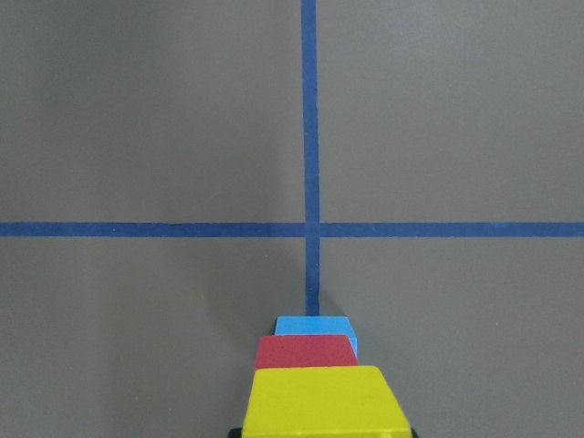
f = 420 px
Prompt: Tell me the distance between the blue block @ (316,326) and the point at (25,339). Use metres. Round it. Reply in plain English.
Response: The blue block @ (316,326) and the point at (25,339) sit about 0.21 m from each other.

Prompt: Camera-to-blue block @ (316,326) range (metres)? Round it. Reply in plain English.
Response: From the lens, the blue block @ (316,326) is about 0.27 m away.

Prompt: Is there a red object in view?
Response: Yes, there is a red block near the bottom.

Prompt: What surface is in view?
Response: A grey surface with blue lines

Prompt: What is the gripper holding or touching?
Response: A yellow block

Prompt: Looking at this photo, is the point at (56,224) farther from the camera than the yellow block @ (325,401)? True or false?
Response: True.

